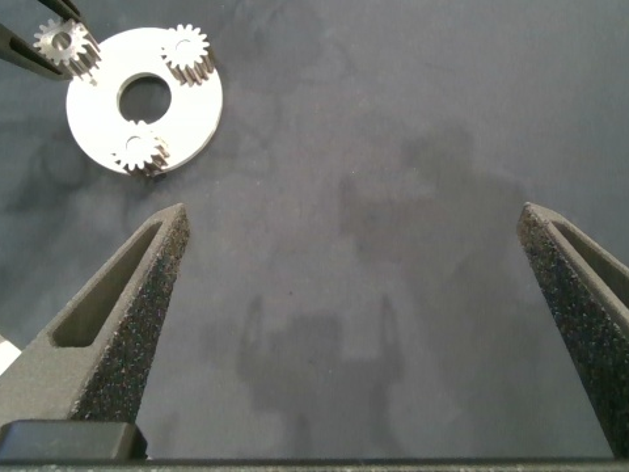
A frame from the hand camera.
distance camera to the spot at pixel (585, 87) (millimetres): 383
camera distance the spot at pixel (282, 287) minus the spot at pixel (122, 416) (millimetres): 274
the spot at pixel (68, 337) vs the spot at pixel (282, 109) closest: spot at pixel (68, 337)
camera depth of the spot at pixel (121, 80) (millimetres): 380
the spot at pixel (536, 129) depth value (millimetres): 377
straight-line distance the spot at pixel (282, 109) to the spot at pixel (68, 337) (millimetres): 330
